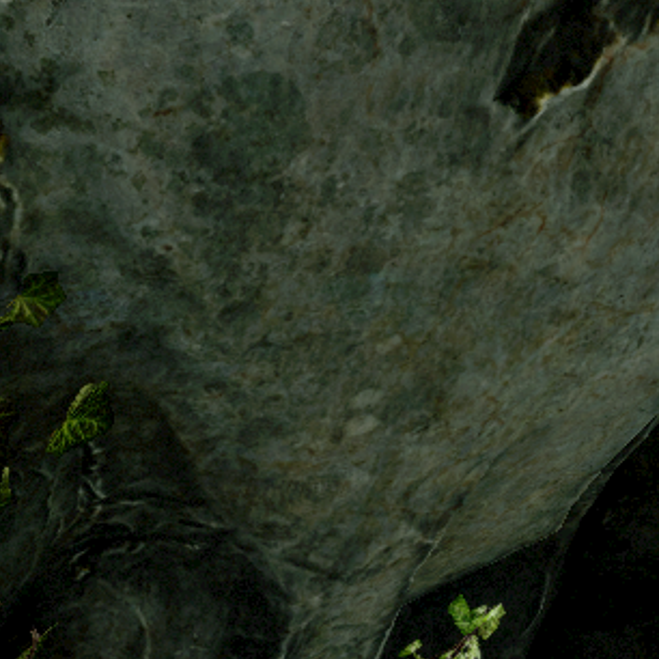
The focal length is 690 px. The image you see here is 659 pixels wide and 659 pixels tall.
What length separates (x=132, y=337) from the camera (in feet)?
5.11

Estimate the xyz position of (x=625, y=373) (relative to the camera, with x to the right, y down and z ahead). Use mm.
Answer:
(928, 117, 2249)

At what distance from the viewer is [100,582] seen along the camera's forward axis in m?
2.49

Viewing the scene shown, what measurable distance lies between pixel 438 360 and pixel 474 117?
2.19 feet

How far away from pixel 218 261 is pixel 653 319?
1351mm

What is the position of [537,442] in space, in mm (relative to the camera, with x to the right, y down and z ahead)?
(676, 343, 2368)

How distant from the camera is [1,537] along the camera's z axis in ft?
6.19

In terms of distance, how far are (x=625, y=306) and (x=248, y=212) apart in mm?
1159

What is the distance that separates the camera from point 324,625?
255cm

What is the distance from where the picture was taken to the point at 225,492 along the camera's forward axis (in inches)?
81.6

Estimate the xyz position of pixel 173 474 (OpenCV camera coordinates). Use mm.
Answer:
(-448, 395, 2064)

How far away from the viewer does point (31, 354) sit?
4.86 ft

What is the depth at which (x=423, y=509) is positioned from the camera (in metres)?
2.28

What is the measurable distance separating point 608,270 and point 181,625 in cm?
186

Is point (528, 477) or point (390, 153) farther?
point (528, 477)

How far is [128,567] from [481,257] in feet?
5.37

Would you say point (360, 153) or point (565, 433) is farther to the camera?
point (565, 433)

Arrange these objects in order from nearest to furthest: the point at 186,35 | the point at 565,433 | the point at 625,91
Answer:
the point at 186,35, the point at 625,91, the point at 565,433

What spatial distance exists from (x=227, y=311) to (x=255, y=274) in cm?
11

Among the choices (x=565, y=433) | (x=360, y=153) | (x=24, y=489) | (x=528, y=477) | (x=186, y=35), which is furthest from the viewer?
(x=528, y=477)

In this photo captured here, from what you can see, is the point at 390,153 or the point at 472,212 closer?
the point at 390,153

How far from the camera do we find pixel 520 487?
2676mm

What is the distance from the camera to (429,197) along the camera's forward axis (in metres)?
1.55
